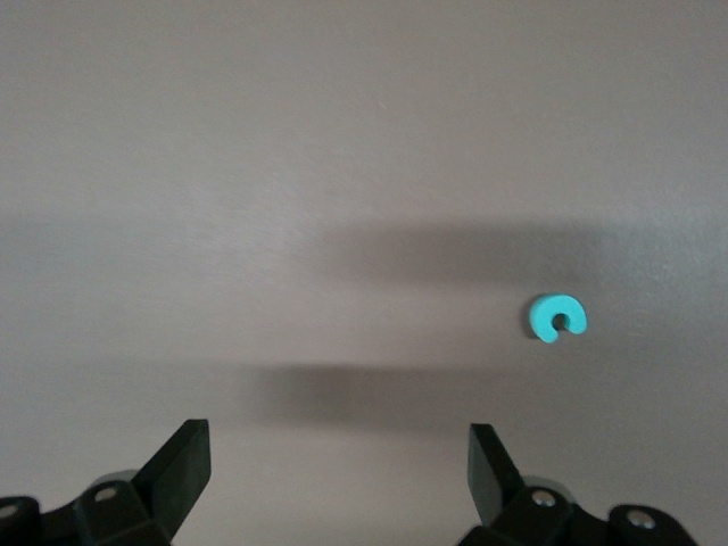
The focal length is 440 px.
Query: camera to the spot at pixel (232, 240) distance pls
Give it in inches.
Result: Maybe 8.8 inches.
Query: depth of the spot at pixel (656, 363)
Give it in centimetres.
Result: Depth: 22.2 centimetres.
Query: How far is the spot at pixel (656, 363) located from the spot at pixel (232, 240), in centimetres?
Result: roughly 22.4 centimetres
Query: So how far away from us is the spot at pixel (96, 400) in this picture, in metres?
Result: Roughly 0.232 metres from the viewpoint.
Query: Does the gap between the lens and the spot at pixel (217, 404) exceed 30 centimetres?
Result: No
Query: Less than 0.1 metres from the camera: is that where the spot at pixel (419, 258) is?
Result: No
